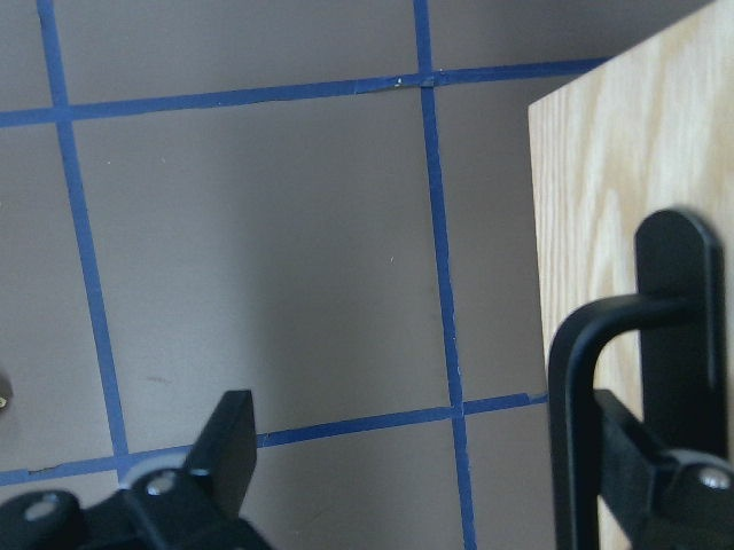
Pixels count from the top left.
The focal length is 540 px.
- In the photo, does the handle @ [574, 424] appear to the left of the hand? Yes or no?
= No.
